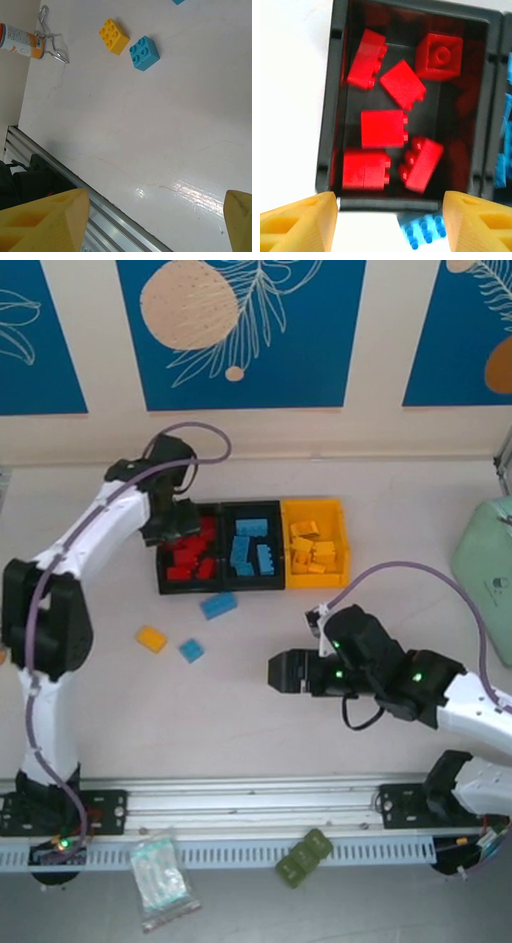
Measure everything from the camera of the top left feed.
(1) Depth to the small blue lego seen at x=144, y=52, please. (Unit: cm) Digits only.
Solution: 26.7
(2) What depth does the camera see the yellow lego seen at x=114, y=36 at? (Unit: cm) Digits only.
Solution: 30.7
(3) To grasp the yellow lego seen at x=114, y=36, what opening width is needed? (Unit: cm) Digits only.
Solution: 3.6
(4) Say how far the yellow lego seen at x=114, y=36 is from the small blue lego seen at x=144, y=52. (Unit: cm) Digits only.
Solution: 7.4
(5) Is the small blue lego seen at x=144, y=52 more than 2.3 cm in width? Reply YES or NO.
Solution: YES
